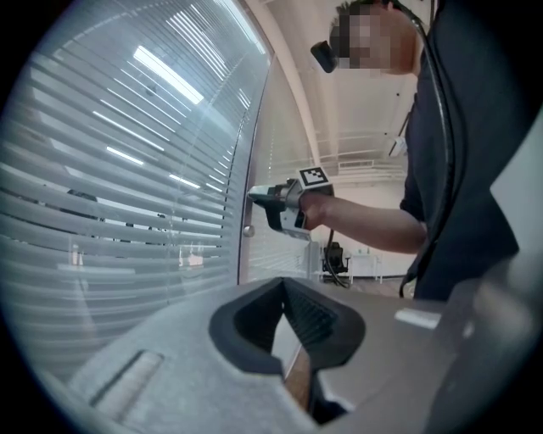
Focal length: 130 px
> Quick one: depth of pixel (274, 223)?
32.2cm
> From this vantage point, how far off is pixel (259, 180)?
43.5cm
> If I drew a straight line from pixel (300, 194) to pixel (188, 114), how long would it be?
29.7cm
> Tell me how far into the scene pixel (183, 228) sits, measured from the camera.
20.4cm
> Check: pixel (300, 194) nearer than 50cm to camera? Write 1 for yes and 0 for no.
1
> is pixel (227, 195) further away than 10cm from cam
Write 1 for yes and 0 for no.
1
